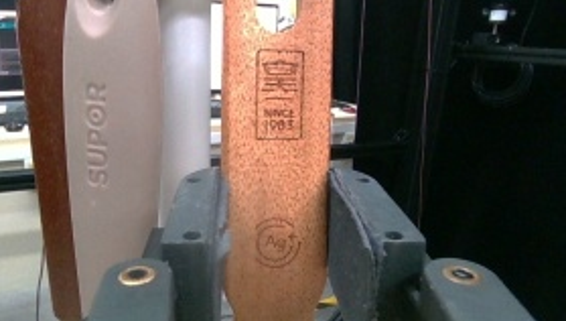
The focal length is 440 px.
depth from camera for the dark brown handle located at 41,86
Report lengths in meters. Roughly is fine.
It's about 0.11m away.

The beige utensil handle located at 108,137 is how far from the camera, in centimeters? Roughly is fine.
About 9cm.

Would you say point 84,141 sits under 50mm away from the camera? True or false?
false

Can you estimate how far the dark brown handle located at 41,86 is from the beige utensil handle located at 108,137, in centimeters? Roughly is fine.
Approximately 3cm.

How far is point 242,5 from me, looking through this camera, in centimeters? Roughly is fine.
Looks like 9cm.

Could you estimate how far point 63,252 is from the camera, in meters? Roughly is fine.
0.12m or so.

